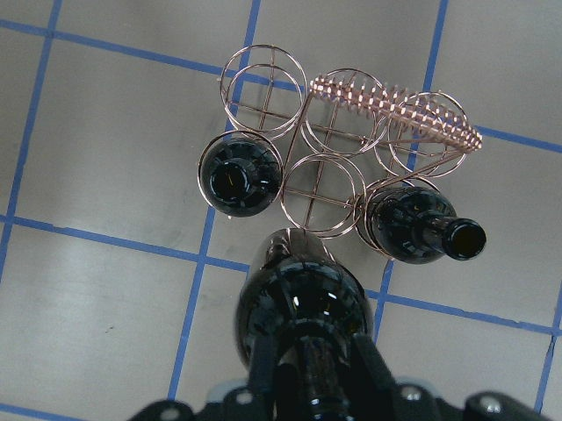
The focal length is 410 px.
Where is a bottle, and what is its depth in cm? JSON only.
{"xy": [414, 224], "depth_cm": 34.3}
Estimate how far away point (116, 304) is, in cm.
51.2
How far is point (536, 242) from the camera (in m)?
0.530
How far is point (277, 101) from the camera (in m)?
0.513
